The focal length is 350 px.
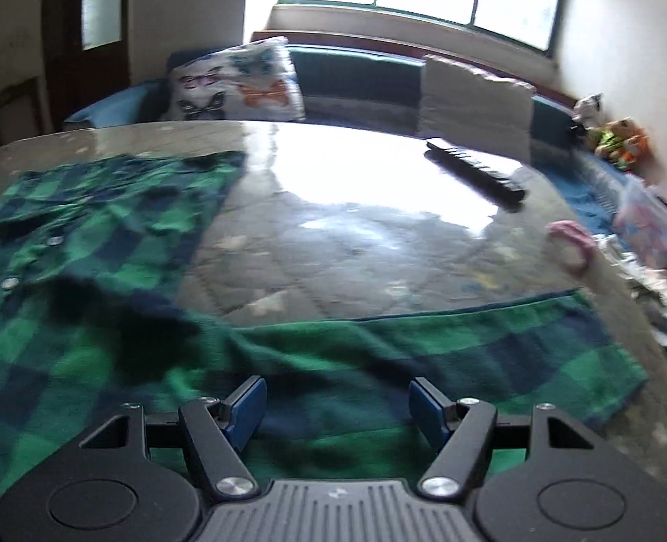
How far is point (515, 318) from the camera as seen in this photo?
0.223 meters

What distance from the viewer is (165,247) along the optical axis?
24.8cm

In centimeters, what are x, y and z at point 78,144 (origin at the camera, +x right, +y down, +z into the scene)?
(-44.4, -23.3, 46.2)

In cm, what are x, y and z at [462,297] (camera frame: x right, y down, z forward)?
(9.4, 1.9, 24.2)

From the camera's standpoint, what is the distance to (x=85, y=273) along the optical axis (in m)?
0.201

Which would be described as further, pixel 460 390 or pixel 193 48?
pixel 193 48

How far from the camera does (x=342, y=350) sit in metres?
0.192

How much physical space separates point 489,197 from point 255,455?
14.89 inches

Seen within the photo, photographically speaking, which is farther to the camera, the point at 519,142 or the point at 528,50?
the point at 528,50

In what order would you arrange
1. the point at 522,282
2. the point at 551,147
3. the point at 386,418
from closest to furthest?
the point at 386,418
the point at 522,282
the point at 551,147

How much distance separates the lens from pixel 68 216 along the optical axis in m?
0.283

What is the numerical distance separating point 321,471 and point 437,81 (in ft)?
5.822

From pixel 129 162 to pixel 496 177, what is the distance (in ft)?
1.530

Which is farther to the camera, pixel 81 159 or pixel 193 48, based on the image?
pixel 193 48

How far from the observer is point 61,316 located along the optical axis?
17.6 cm

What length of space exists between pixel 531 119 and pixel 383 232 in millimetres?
1715

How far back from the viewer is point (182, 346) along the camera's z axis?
0.183 m

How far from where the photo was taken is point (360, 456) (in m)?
0.146

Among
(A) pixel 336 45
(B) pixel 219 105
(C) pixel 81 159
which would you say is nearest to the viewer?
(C) pixel 81 159

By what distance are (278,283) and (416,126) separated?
1707 millimetres

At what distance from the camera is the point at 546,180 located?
0.483 meters

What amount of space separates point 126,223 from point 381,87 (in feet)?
5.478

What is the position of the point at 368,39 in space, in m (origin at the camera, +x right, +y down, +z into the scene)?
(0.210, -1.432, 1.807)
